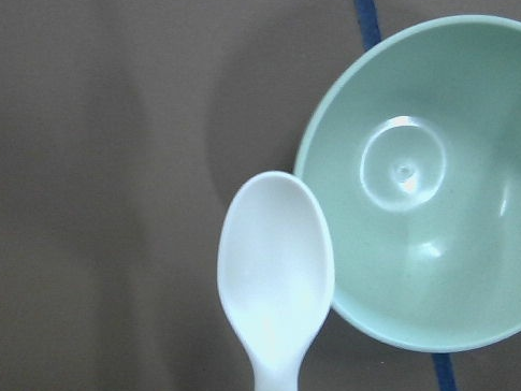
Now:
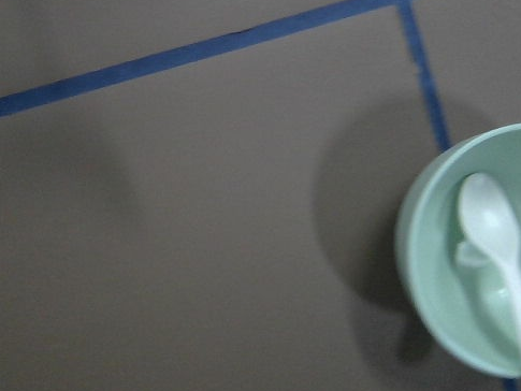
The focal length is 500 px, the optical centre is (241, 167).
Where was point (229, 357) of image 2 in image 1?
[108, 313]
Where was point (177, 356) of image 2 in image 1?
[45, 311]
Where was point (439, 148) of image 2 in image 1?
hidden
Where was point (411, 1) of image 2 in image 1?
out of view
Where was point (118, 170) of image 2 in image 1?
out of view
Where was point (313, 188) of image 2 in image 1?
[206, 111]
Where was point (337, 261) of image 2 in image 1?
hidden
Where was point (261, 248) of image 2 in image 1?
[143, 185]
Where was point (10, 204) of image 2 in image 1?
out of view
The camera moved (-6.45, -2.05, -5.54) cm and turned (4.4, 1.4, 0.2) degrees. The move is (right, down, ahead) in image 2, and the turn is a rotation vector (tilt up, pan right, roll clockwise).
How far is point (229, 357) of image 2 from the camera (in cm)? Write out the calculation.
In image 1: (108, 313)
Lens distortion: small
Corrected for the turn = (108, 313) rotated by (-4.4, -1.4, -0.2) degrees = (92, 357)
Shift in x = 92 − 229 = -137 px
Pixels from centre = 92 − 241 = -149 px
Depth = (focal length × move right − pixels from centre × move ahead) / shift = (500 × (-6.45) − (-149) × (-5.54)) / (-137) = (-3225 − 825.46) / (-137) = -4050.46 / (-137) = 29.6 cm
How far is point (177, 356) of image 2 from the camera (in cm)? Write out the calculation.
In image 1: (45, 311)
Lens distortion: small
Corrected for the turn = (45, 311) rotated by (-4.4, -1.4, -0.2) degrees = (26, 356)
Shift in x = 26 − 177 = -151 px
Pixels from centre = 26 − 241 = -215 px
Depth = (focal length × move right − pixels from centre × move ahead) / shift = (500 × (-6.45) − (-215) × (-5.54)) / (-151) = (-3225 − 1191.1) / (-151) = -4416.1 / (-151) = 29.2 cm
